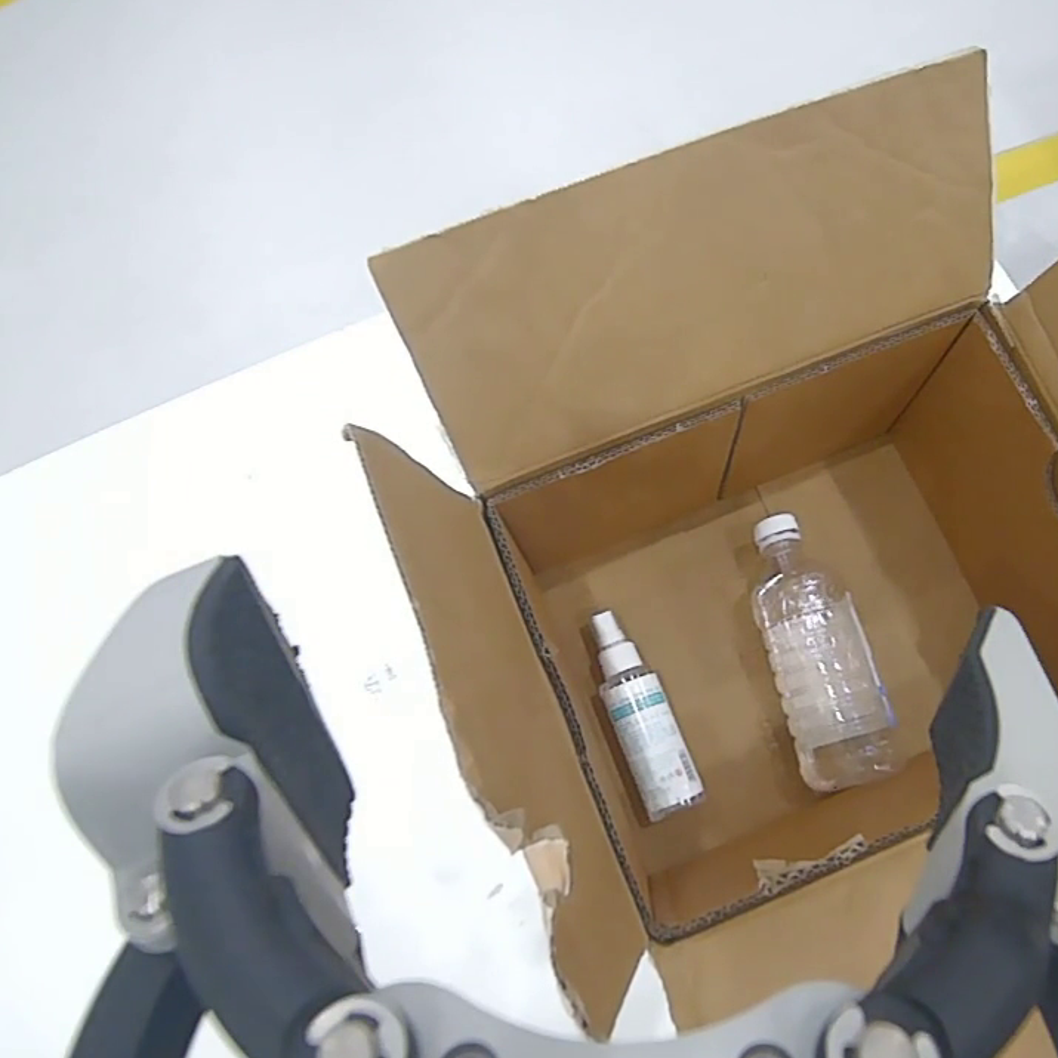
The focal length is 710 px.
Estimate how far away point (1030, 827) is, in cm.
8.9
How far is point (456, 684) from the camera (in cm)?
23.6
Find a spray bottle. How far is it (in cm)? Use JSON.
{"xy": [639, 718], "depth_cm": 45.9}
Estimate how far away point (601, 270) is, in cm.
33.0
